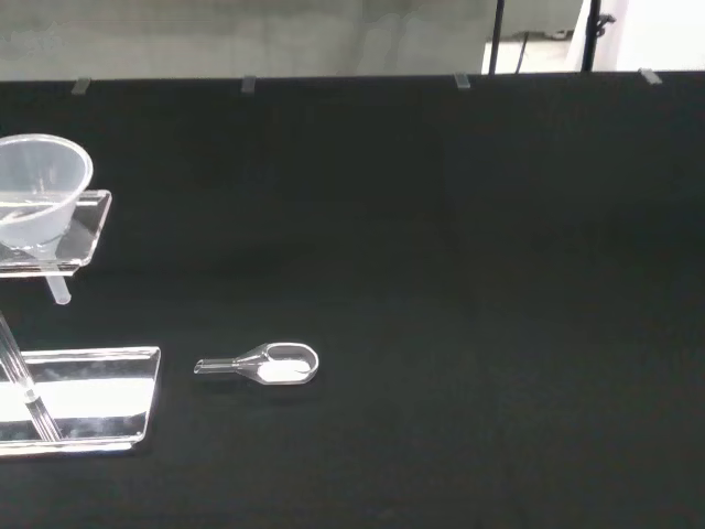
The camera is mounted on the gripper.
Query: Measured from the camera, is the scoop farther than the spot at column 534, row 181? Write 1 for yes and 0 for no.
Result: 0
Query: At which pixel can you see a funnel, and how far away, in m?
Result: column 39, row 189, 0.449 metres
